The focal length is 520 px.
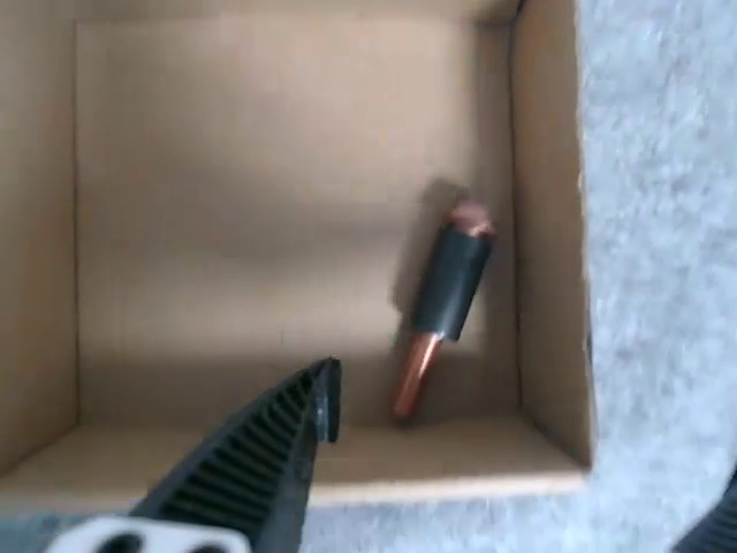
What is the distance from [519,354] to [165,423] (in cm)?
12.4

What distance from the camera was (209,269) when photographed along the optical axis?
0.18 metres

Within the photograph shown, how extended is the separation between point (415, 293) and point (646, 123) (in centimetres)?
10.6

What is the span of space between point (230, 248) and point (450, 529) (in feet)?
0.41

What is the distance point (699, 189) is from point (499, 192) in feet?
0.25

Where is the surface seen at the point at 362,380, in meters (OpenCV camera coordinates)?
(-0.007, 0.036, 0.181)

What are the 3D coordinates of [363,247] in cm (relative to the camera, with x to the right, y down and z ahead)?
(-0.6, -1.1, 18.2)

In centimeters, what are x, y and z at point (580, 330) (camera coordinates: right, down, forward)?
(5.3, 1.4, 13.9)

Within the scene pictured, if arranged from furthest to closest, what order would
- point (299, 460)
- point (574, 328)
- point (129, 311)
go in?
point (129, 311) > point (574, 328) > point (299, 460)

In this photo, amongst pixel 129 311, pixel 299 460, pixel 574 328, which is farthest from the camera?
pixel 129 311

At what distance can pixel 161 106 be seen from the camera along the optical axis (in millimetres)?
180

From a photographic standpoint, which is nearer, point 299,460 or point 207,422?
point 299,460

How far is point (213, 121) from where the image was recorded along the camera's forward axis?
0.593ft

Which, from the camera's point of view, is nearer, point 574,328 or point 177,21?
point 574,328

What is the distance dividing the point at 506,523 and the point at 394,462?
0.06 meters

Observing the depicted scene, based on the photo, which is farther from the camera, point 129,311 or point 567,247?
point 129,311

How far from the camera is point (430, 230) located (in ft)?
0.60

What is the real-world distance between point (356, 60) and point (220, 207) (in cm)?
7.0

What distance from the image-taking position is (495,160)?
7.24 inches

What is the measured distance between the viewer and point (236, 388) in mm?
179

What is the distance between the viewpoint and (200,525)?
0.251 feet

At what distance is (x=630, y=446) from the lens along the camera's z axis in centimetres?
18.6

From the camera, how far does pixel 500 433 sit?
0.546 ft
